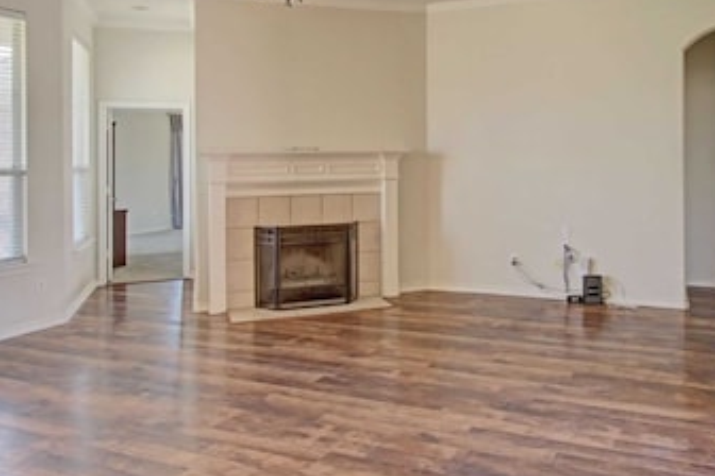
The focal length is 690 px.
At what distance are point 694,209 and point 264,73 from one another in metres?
4.58

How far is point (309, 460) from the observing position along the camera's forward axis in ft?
11.0

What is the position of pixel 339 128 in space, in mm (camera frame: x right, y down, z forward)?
(-162, -1101, 6854)

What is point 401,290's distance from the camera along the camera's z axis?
23.5 ft

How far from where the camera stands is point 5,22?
5788 millimetres

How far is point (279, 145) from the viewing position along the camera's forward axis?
6.74 meters

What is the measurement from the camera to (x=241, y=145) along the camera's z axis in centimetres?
665

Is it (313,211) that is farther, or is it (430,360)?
(313,211)

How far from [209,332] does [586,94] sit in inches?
155

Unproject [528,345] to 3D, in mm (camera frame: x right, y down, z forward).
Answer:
(1267, 777, 5061)

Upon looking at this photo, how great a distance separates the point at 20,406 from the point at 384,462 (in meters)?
2.25

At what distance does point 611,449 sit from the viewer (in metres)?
3.26

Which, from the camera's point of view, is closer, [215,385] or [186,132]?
[215,385]

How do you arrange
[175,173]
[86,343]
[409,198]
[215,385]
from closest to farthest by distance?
[215,385], [86,343], [409,198], [175,173]

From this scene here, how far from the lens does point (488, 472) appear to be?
3116mm

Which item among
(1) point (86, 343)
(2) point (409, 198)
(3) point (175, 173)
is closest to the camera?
(1) point (86, 343)

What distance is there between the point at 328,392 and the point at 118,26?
5526 millimetres

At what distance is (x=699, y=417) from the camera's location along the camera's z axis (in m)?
3.55

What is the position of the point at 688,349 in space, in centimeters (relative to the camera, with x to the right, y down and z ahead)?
(235, 79, 476)

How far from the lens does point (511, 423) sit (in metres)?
3.63

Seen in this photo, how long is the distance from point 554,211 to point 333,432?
371 centimetres

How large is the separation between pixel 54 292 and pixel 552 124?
15.4ft
